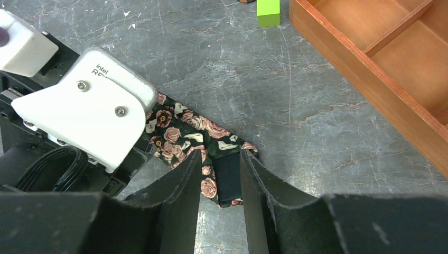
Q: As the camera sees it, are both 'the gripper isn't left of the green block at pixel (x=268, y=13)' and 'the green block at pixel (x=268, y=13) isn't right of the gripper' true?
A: no
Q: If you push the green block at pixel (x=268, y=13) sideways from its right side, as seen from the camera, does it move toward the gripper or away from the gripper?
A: toward the gripper
